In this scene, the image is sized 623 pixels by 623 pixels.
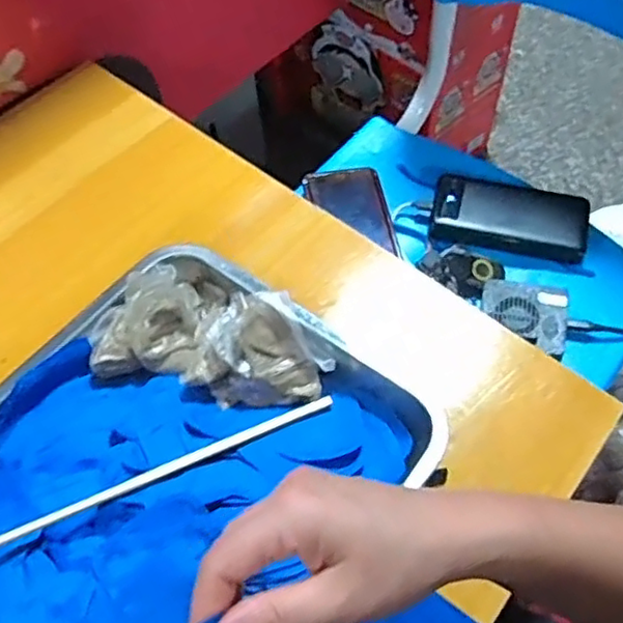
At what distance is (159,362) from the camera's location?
1.638 feet

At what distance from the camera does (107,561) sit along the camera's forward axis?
0.409 meters

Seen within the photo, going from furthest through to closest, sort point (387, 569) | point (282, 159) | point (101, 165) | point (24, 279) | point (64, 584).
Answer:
point (282, 159)
point (101, 165)
point (24, 279)
point (64, 584)
point (387, 569)

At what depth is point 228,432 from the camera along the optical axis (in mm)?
463

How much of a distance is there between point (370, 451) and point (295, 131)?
3.850ft

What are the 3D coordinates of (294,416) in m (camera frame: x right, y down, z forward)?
(-0.010, 0.073, 0.474)

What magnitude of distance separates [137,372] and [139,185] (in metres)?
0.216

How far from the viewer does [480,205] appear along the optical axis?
682 mm

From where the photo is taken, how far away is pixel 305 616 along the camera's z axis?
278 millimetres

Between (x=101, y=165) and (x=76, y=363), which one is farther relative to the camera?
(x=101, y=165)

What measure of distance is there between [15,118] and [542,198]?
0.538 m

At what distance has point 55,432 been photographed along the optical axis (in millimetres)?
472

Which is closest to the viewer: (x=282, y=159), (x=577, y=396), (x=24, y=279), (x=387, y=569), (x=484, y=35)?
(x=387, y=569)

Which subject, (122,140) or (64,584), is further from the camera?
(122,140)

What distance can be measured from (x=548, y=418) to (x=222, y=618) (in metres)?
0.304

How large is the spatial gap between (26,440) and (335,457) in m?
0.207

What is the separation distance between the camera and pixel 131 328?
490 millimetres

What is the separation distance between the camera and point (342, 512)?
0.279 meters

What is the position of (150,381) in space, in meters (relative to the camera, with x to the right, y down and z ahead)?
(-0.113, 0.050, 0.496)

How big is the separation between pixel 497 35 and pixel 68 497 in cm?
98.6

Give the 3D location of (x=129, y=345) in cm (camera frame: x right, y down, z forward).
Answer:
(-12.7, 2.4, 49.0)

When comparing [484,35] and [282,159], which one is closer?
[484,35]

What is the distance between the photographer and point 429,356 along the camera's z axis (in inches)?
20.94
